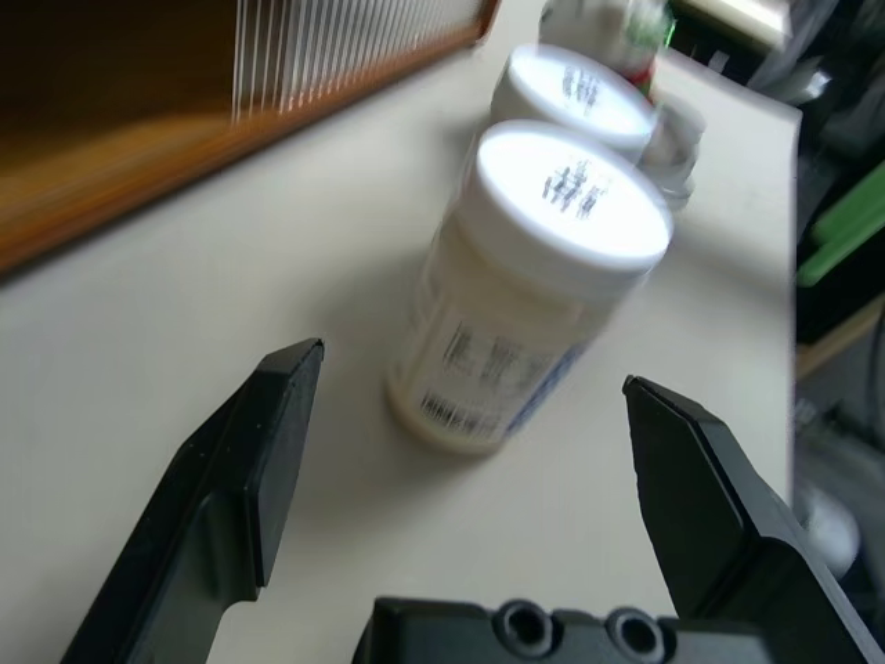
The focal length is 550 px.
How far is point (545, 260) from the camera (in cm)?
13.0
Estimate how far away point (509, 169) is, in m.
0.142
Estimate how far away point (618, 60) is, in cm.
29.3
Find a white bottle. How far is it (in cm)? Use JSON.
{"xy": [555, 227], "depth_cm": 13.0}
